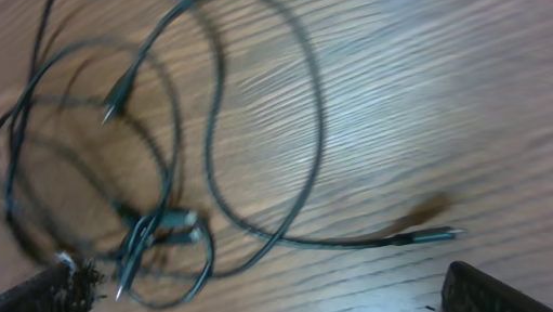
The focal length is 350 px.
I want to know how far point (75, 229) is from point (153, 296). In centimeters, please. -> 9.7 centimeters.
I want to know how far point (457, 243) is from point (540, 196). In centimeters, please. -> 5.4 centimeters.
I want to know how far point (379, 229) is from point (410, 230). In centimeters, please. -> 2.0 centimeters.
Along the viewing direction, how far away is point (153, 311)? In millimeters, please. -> 296 millimeters.
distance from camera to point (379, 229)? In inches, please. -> 9.3 inches.
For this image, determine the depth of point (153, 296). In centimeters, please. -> 29.5 centimeters.
